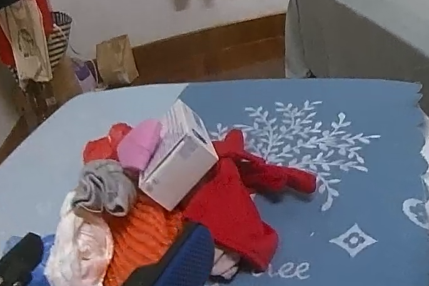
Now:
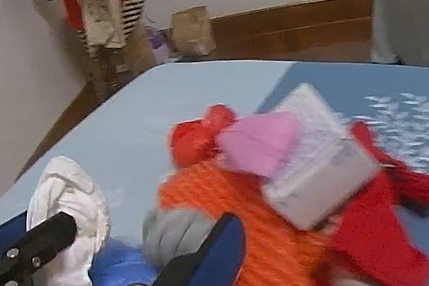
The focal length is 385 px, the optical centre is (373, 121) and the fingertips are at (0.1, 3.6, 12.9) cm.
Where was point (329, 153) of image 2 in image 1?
[177, 147]
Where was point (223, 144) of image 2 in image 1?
[119, 152]
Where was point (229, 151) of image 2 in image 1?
[120, 155]
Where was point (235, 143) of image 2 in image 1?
[121, 147]
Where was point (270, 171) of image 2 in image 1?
[143, 165]
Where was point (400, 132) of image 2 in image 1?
[268, 135]
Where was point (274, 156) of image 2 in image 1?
[144, 154]
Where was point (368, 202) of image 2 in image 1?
[221, 187]
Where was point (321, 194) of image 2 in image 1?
[174, 180]
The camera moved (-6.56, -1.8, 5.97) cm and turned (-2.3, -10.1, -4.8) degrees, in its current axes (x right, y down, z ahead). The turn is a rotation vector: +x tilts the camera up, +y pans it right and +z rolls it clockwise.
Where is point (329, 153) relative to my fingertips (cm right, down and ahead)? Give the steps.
Same point in image 1: (177, 147)
Lens distortion: too large to triangulate
Estimated depth ≈ 19.9 cm
Right of the camera = (x - centre x) * depth / focal length = (329 - 373) * 19.9 / 385 = -2.3 cm
Down from the camera = (y - centre y) * depth / focal length = (153 - 121) * 19.9 / 385 = 1.7 cm
Offset = (right, down, depth) - fingertips = (-2.3, 1.7, 19.9) - (0.1, 3.6, 12.9) = (-2.4, -1.9, 7.0) cm
Between the fingers? no
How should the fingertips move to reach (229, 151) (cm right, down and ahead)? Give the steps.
Same point in image 1: (120, 155)
Lens distortion: large, but it has little effect on this depth
Without the rotation = (120, 155) rotated by (2.3, 10.1, 4.8) degrees = (207, 120)
Disparity in y = 120 - 151 = -31 px
Pixels from centre = 120 - 121 = -1 px
Depth = (focal length * move down - pixels from centre * move ahead) / disparity = (385 * (-1.8) - (-1) * 5.97) / (-31) = (-693 - (-5.97)) / (-31) = -687.03 / (-31) = 22.2 cm
Right of the camera ≈ -8.8 cm
Down from the camera ≈ 1.8 cm
Offset = (right, down, depth) - fingertips = (-8.8, 1.8, 22.2) - (0.1, 3.6, 12.9) = (-8.9, -1.8, 9.3) cm
Between the fingers? no
